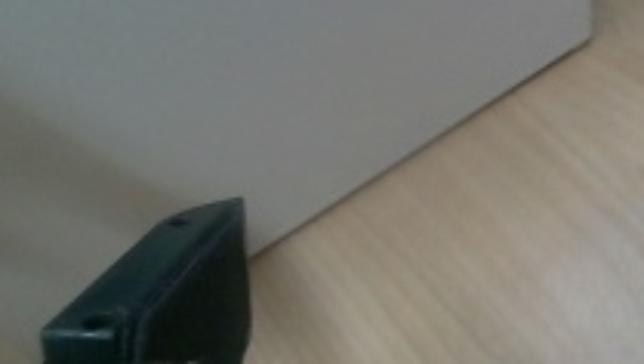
**I'd like the distance from the camera to the box wall at <235, 41>. Give it in millimeters.**
230 millimeters.

**From the box wall at <235, 41>, how far is the spot at <272, 118> in millimeters?**
35 millimeters.

**Please verify whether the lens is less than 600 millimeters from the spot at <355, 322>. Reply YES or NO.**
YES.

